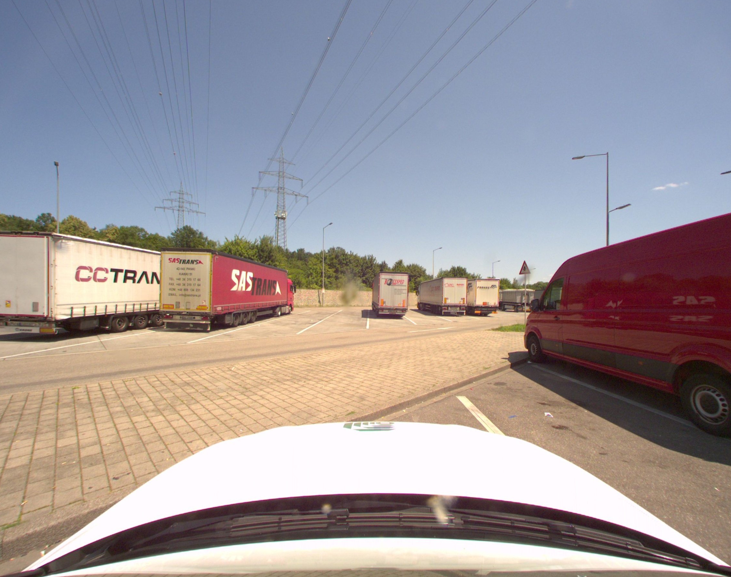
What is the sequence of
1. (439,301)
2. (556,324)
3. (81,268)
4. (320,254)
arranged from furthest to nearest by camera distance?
1. (320,254)
2. (439,301)
3. (81,268)
4. (556,324)

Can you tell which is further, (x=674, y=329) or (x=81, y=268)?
(x=81, y=268)

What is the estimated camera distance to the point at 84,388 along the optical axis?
4942 mm

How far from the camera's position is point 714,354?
3.51 meters

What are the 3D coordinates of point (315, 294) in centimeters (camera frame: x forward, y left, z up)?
(4824, 781, -104)

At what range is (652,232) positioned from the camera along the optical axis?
4.64 m

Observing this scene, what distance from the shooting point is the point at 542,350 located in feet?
24.8

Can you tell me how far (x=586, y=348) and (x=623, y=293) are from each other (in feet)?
4.44

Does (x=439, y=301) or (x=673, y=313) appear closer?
(x=673, y=313)

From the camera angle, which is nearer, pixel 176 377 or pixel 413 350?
pixel 176 377

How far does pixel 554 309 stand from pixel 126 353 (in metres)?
12.2

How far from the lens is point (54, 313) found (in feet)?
37.8

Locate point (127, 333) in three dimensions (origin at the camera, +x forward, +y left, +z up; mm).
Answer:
(14583, 11195, -2091)

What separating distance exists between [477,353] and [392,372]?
11.2ft

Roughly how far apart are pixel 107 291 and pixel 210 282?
4167 millimetres

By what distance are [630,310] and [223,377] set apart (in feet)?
22.6

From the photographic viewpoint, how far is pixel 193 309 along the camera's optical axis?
15021mm

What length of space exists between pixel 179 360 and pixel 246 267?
11920mm

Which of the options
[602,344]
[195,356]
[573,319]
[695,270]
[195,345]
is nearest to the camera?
[695,270]

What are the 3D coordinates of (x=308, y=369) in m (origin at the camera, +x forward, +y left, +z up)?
(6.44, 1.20, -1.68)

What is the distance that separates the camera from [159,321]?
1727 centimetres

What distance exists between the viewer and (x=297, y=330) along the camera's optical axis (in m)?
17.0

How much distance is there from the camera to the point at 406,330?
56.7 feet
